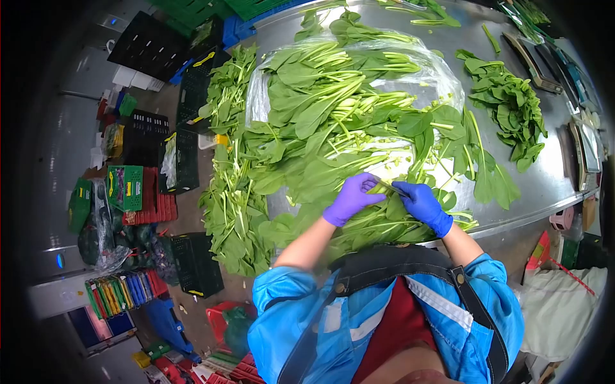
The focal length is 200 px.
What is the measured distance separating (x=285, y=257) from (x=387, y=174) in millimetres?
355

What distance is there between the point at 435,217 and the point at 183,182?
182.7 centimetres

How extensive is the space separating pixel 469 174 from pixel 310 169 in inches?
18.73

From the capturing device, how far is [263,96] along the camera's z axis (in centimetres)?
59.8

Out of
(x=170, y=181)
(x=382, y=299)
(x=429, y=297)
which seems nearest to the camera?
(x=429, y=297)

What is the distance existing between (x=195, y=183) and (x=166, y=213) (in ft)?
1.668

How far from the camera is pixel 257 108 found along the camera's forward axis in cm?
60.9

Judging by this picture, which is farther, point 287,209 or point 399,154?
point 287,209

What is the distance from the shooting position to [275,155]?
0.493 metres

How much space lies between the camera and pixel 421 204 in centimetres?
36.0

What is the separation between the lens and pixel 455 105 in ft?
1.428

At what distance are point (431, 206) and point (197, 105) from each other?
1.654m

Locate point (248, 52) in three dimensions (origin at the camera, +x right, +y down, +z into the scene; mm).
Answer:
(-374, -842, 800)

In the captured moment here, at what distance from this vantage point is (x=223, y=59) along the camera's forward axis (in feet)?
2.909

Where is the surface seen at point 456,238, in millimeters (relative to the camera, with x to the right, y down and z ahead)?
(288, 69, 328)

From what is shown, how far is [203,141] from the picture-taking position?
51.67 inches

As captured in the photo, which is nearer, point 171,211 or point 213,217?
point 213,217

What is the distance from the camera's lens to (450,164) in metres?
0.470

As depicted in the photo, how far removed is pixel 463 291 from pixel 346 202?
0.896 feet

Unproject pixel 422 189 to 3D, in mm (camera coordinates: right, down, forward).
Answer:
(219, -32, 366)

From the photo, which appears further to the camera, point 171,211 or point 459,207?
point 171,211

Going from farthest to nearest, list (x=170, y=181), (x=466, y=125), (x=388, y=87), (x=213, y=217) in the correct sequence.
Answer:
(x=170, y=181)
(x=213, y=217)
(x=388, y=87)
(x=466, y=125)

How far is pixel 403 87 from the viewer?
19.51 inches
